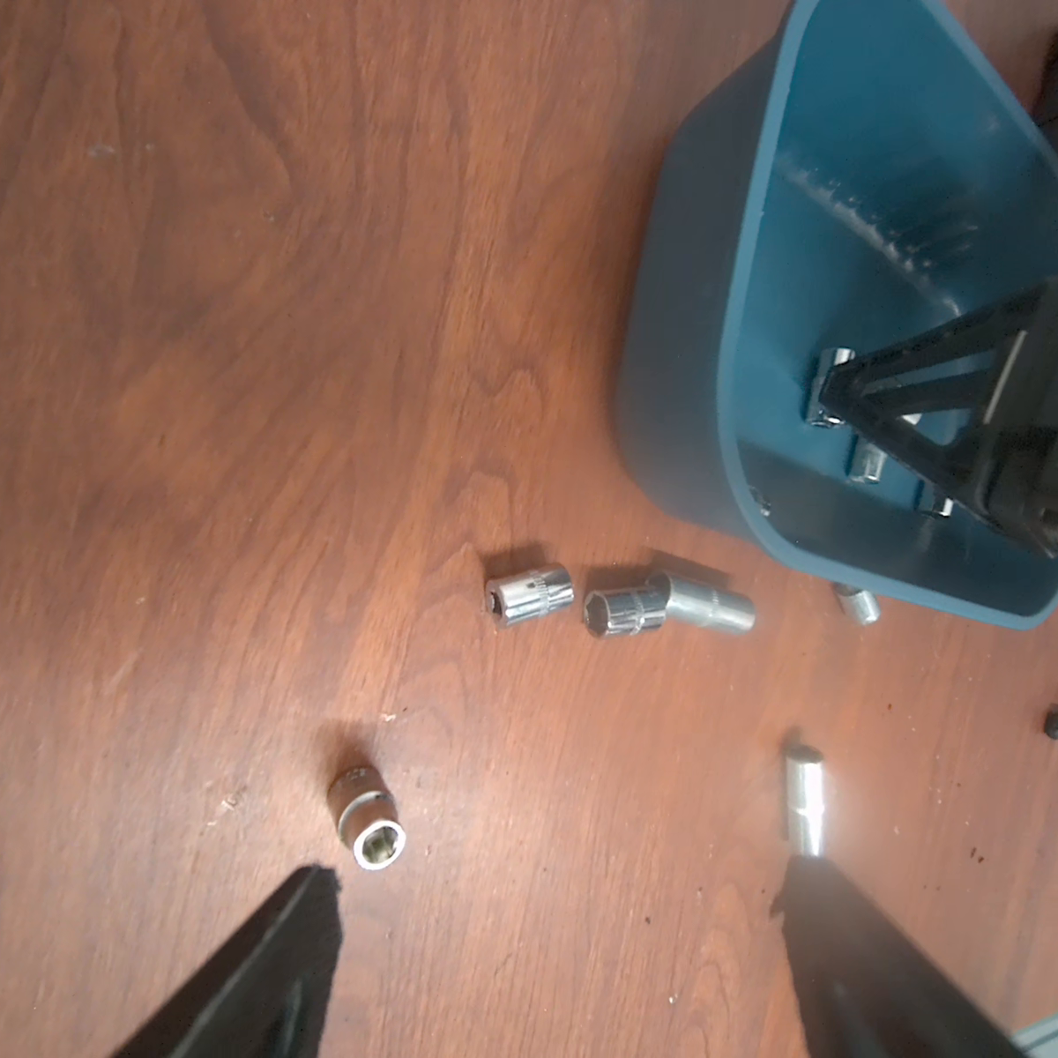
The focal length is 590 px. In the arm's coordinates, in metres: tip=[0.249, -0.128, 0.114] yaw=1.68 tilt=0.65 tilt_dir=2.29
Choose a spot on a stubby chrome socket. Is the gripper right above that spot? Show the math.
Stubby chrome socket: at (711, 607)
Where the gripper would land: (390, 676)
Gap right in the picture ≈ 0.119 m
Gap up in the picture ≈ 0.009 m
Picture right, in the arm's axes = (cos(yaw), sin(yaw)) = (cos(1.68), sin(1.68)) = (-0.109, 0.994)
Picture up, in the arm's axes = (-sin(yaw), cos(yaw)) = (-0.994, -0.109)
Move = gap right · picture right + gap up · picture up = 0.119 · (-0.109, 0.994) + 0.009 · (-0.994, -0.109) = (-0.022, 0.117) m
Target = tip + move = (0.249, -0.128) + (-0.022, 0.117) = (0.227, -0.011) m
Length of the move = √((-0.022)² + 0.117²) = 0.119 m
Lined up (within 0.02 m)? 0.119 ≥ 0.02, so no
